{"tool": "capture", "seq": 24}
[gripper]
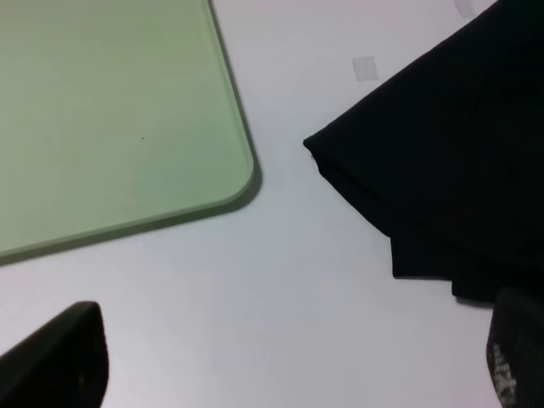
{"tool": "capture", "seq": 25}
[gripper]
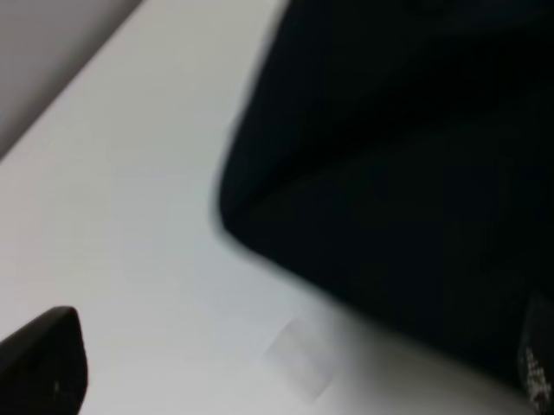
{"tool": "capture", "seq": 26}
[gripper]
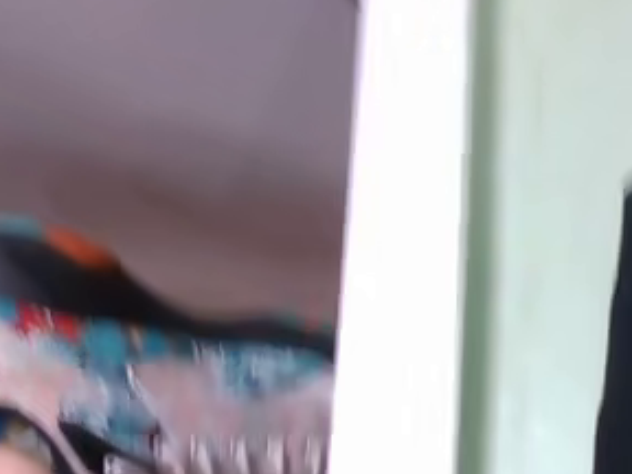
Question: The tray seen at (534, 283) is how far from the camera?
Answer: 33.6 cm

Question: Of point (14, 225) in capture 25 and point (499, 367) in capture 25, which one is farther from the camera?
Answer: point (14, 225) in capture 25

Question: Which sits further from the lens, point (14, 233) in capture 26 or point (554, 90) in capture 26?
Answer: point (14, 233) in capture 26

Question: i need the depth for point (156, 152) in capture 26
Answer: 67.2 cm

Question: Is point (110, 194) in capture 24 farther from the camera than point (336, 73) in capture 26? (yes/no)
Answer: no

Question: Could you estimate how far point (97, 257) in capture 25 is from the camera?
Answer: 25.7 cm

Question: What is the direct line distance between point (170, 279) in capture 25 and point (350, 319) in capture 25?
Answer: 8.4 cm

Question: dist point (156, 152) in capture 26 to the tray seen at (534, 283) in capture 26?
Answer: 36.5 cm

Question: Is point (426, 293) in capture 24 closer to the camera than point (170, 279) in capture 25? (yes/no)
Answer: no

